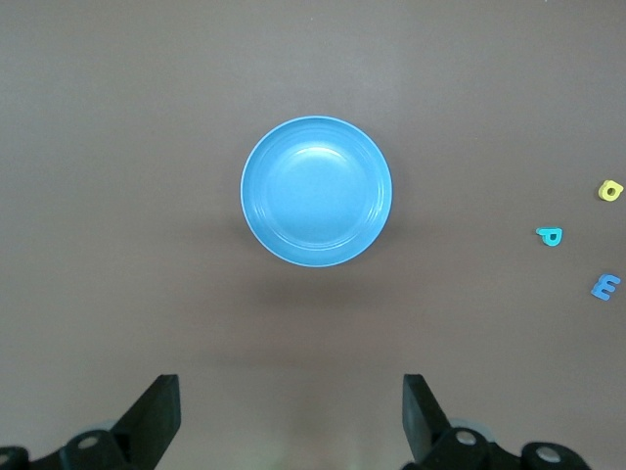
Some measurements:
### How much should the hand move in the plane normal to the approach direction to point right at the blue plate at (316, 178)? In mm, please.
Go 10 millimetres to the right and 113 millimetres up.

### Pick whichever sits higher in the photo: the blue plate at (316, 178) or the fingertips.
In the photo, the blue plate at (316, 178) appears higher than the fingertips.

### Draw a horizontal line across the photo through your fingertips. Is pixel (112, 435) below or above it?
In the photo, pixel (112, 435) is below the fingertips.

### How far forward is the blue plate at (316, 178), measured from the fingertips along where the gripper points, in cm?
Around 35.7 centimetres forward.

